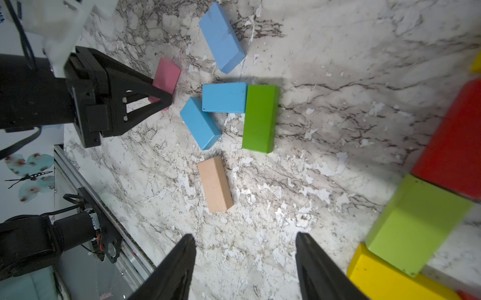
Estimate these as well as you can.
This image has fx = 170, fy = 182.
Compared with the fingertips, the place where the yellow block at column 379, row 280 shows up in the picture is lower.
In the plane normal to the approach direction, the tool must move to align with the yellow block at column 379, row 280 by 10.4 cm right and 5.3 cm down.
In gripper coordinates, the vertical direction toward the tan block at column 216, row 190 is down.
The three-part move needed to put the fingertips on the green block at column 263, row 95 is 1.9 cm right, 5.9 cm up and 10.1 cm forward.
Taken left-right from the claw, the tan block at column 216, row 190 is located 3.1 cm left.
